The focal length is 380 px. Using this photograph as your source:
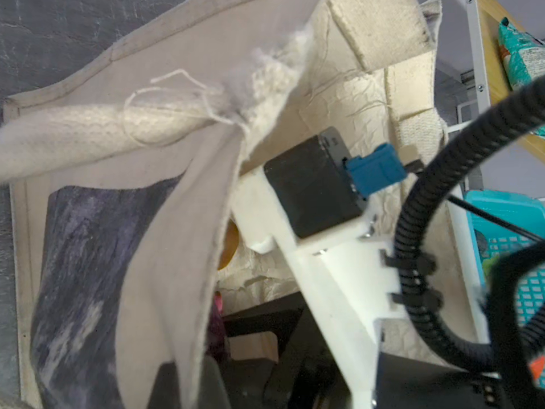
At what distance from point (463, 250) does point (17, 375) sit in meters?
0.33

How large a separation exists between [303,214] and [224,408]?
82 millimetres

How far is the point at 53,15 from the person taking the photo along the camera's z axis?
0.33m

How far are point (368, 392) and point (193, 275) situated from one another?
102mm

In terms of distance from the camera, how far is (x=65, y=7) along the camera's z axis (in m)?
0.34

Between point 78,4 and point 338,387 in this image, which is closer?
point 338,387

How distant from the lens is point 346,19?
0.570ft

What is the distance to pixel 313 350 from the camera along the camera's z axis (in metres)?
0.17

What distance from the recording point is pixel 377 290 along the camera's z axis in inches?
6.43

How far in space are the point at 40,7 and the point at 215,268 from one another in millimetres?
372

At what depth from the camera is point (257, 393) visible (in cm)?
15.6

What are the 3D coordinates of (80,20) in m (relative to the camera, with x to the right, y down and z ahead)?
(-0.194, -0.176, 0.346)

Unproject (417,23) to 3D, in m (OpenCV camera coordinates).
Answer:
(0.059, -0.073, 0.178)

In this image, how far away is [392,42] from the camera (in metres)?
0.19

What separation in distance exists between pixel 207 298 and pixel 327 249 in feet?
0.27

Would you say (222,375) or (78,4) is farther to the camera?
(78,4)

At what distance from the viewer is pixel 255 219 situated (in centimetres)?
15.6

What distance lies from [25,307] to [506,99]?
323 mm

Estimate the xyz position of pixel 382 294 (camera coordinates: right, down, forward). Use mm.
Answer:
(39, 31, 164)

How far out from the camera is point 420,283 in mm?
158
